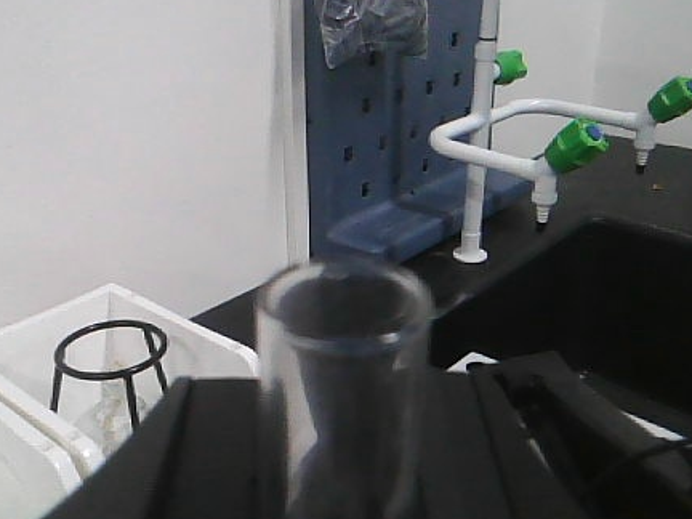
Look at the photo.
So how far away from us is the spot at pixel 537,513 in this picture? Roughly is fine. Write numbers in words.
eighty-seven millimetres
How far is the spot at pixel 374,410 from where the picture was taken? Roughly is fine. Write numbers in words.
eighty-seven millimetres
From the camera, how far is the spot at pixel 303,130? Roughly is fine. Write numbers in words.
nine hundred twenty-two millimetres
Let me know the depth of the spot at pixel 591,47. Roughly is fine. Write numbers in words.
one thousand five hundred six millimetres
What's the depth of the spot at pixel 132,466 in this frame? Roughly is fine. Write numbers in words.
ninety millimetres
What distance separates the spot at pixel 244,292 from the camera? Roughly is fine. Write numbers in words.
nine hundred seventy millimetres
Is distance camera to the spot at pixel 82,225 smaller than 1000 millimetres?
yep
